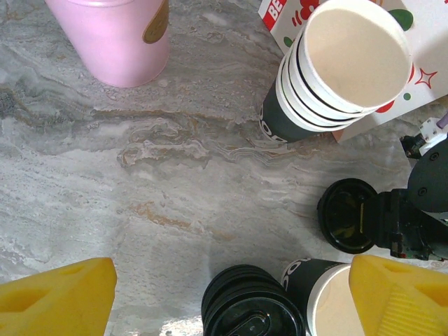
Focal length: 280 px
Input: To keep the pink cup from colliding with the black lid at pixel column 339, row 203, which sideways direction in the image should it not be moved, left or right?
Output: Right
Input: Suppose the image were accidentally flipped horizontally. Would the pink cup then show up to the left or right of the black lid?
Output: Right
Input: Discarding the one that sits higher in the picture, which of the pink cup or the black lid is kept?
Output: The black lid
